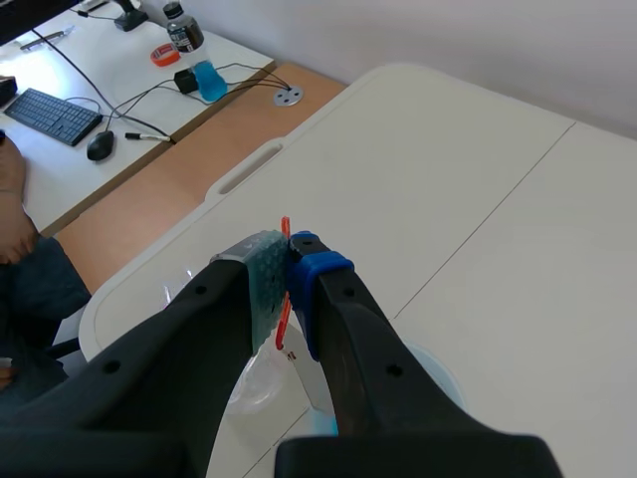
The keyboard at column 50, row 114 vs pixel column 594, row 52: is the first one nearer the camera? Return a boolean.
False

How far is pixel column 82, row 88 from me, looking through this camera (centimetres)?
116 centimetres

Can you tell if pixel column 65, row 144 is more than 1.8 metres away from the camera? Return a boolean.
False

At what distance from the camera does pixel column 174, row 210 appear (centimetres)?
80 centimetres

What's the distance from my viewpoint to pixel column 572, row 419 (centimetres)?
28 centimetres

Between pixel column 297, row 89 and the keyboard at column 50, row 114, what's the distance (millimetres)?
730 millimetres

